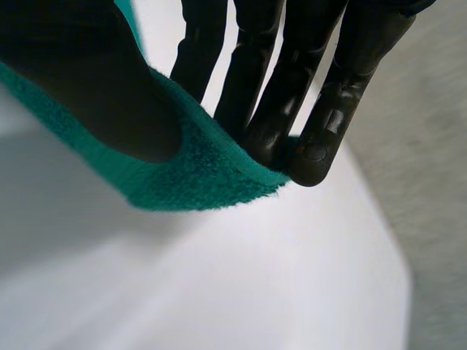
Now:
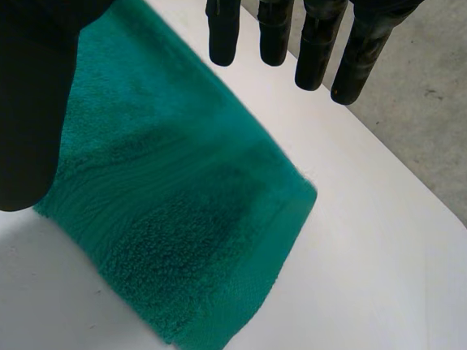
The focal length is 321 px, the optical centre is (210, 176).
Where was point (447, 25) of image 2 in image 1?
[445, 89]
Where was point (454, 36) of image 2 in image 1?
[448, 100]
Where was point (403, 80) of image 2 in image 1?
[394, 126]
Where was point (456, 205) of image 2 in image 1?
[404, 248]
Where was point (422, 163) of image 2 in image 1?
[388, 204]
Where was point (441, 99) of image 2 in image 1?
[419, 151]
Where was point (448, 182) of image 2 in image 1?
[404, 226]
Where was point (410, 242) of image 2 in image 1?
[355, 272]
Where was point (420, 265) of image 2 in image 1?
[356, 293]
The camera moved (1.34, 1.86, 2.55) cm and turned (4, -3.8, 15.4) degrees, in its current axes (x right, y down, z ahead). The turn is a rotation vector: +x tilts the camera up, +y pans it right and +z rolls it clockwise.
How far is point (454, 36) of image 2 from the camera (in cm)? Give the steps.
Same point in image 1: (448, 100)
Lens distortion: small
Corrected for the turn = (448, 100) rotated by (-4, 3.8, -15.4) degrees = (450, 55)
Parallax in y = 55 - 36 = 19 px
Pixels from centre = 55 - 176 = -121 px
Depth = (focal length * move down - pixels from centre * move ahead) / parallax = (321 * 1.86 - (-121) * 2.55) / 19 = (597.06 - (-308.55)) / 19 = 905.61 / 19 = 47.7 cm
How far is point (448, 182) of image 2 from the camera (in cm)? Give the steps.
Same point in image 1: (404, 226)
Lens distortion: small
Corrected for the turn = (404, 226) rotated by (-4, 3.8, -15.4) degrees = (446, 192)
Parallax in y = 192 - 182 = 10 px
Pixels from centre = 192 - 176 = 16 px
Depth = (focal length * move down - pixels from centre * move ahead) / parallax = (321 * 1.86 - 16 * 2.55) / 10 = (597.06 - 40.8) / 10 = 556.26 / 10 = 55.6 cm
